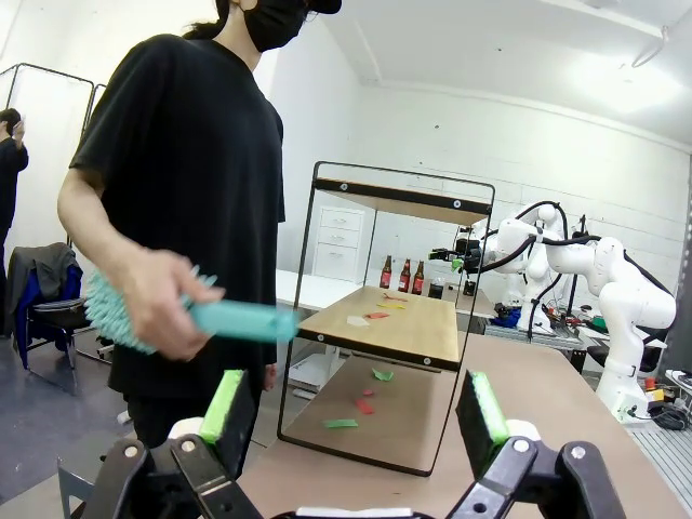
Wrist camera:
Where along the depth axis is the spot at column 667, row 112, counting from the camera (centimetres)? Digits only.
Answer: 292.6
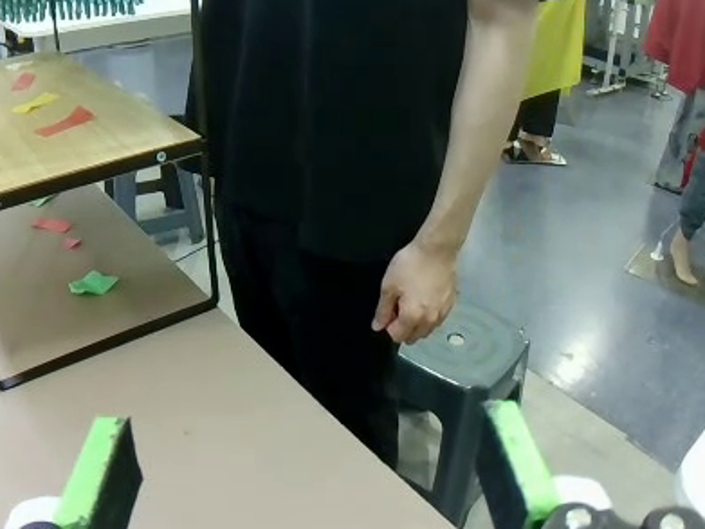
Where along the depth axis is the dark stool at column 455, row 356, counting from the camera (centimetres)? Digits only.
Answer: 123.5
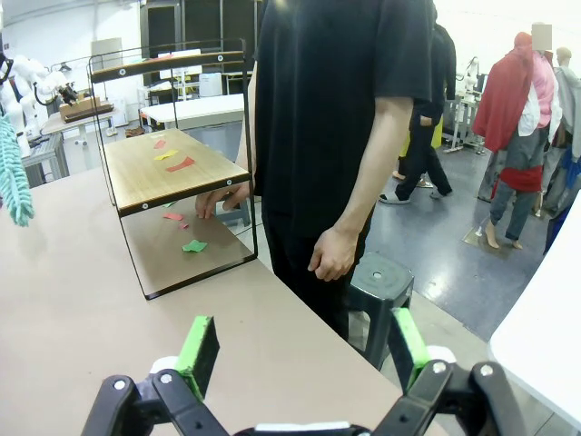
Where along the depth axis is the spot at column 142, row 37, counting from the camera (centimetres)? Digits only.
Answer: 559.0
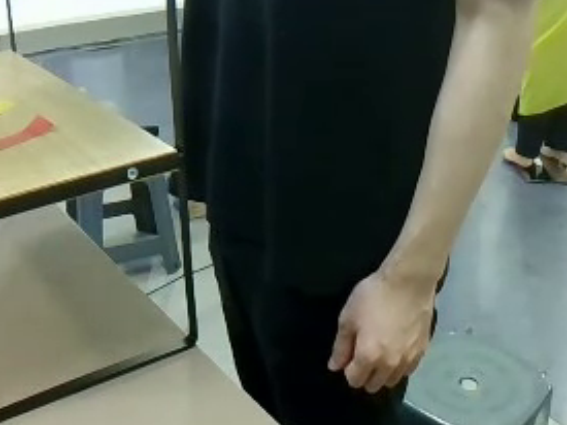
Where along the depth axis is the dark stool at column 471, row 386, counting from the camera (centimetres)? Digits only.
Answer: 122.3
